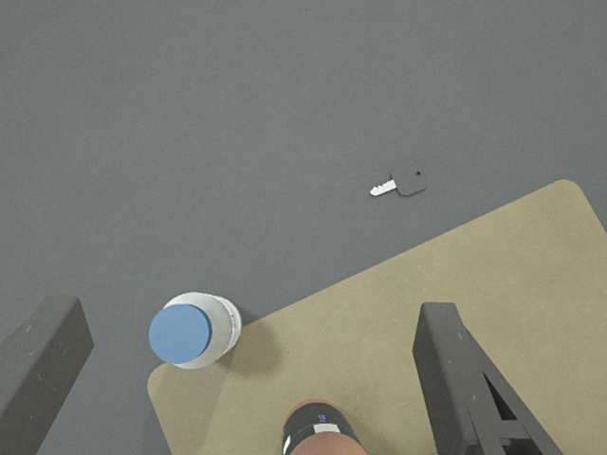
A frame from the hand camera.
* **the key at pixel [404, 179] depth (millimetres):** 376
* **pixel [339, 10] depth (from camera) (millimetres):** 405
* **est. distance the key at pixel [404, 179] to the bottle at pixel [194, 330] (millimetres):** 221
* **the bottle at pixel [194, 330] z-depth (millimetres):** 231
* **pixel [211, 127] depth (millimetres):** 379
* **pixel [6, 259] to pixel [497, 182] straight line (millimetres):** 402
* **pixel [382, 48] distance from lens (millimetres):** 401
* **distance from camera to pixel [280, 45] (millimetres):** 396
